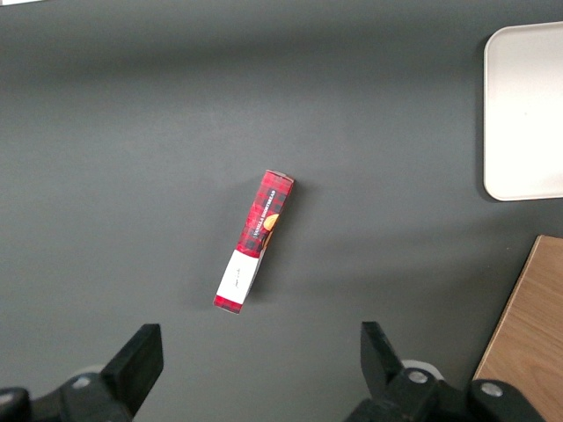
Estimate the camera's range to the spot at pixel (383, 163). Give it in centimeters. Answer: Roughly 54.8 centimeters
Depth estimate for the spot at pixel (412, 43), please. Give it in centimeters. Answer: Roughly 52.2 centimeters
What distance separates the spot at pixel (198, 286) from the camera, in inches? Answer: Roughly 23.1 inches
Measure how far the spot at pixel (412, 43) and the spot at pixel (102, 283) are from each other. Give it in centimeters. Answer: Roughly 64.4 centimeters
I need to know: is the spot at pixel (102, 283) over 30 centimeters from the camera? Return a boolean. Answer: True
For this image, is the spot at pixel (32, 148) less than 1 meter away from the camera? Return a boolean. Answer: True
